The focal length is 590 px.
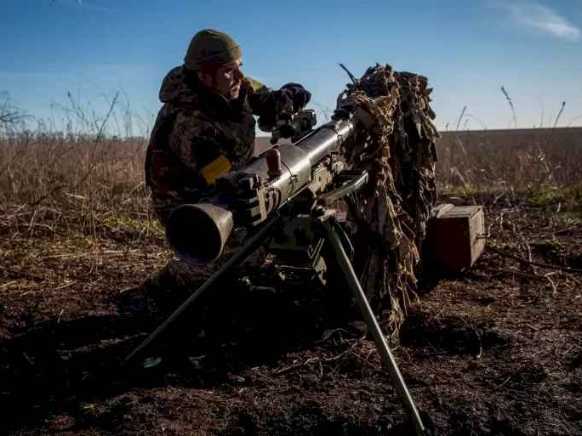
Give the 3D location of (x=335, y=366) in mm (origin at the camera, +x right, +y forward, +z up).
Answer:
(236, 3090, -786)

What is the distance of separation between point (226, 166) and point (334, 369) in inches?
49.0

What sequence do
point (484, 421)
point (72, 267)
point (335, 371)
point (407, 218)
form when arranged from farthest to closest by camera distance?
point (72, 267)
point (407, 218)
point (335, 371)
point (484, 421)

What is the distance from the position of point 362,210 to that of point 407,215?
399 millimetres

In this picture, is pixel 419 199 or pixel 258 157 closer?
pixel 258 157

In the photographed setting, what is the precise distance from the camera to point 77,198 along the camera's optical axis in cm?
651

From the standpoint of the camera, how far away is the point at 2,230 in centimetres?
586

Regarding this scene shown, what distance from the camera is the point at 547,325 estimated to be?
11.7 feet

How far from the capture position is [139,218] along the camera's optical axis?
21.0ft

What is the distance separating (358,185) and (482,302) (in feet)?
6.04

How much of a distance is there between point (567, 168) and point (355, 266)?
7.35 metres

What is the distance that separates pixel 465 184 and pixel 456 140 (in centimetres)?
96

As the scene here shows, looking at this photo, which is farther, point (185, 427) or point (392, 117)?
point (392, 117)

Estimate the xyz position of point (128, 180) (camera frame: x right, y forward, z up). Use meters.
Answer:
(-2.16, 7.82, 0.50)

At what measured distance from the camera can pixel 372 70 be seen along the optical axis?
384 cm

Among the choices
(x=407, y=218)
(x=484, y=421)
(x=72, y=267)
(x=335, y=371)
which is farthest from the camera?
(x=72, y=267)

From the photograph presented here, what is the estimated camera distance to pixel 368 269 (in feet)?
11.6

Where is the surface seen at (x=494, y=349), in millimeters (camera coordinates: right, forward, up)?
(1132, 3247, -732)

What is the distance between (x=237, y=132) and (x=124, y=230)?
2659 mm

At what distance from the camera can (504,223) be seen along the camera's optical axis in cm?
636

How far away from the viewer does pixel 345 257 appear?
8.20ft

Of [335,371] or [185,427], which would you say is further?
[335,371]

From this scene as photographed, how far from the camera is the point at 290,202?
2615mm
